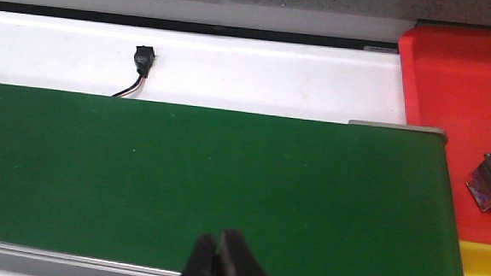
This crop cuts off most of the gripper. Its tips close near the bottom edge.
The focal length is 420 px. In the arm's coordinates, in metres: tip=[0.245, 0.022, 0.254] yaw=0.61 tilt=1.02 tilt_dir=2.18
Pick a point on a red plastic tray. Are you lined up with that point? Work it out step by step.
Red plastic tray: pixel (449, 85)
Spot straight below the gripper: below the image
Offset right in the image ≈ 0.251 m
Offset up in the image ≈ 0.295 m
Image right, in the arm's axes = (cos(yaw), sin(yaw)) = (cos(0.61), sin(0.61)) = (0.820, 0.573)
Image up, in the arm's axes = (-sin(yaw), cos(yaw)) = (-0.573, 0.820)
Move = offset right × image right + offset up × image up = 0.251 × (0.820, 0.573) + 0.295 × (-0.573, 0.820) = (0.037, 0.386) m
Goal = tip + move = (0.245, 0.022) + (0.037, 0.386) = (0.282, 0.408) m
Length of the move = √(0.037² + 0.386²) = 0.388 m
Lined up (within 0.02 m)? 0.388 ≥ 0.02, so no
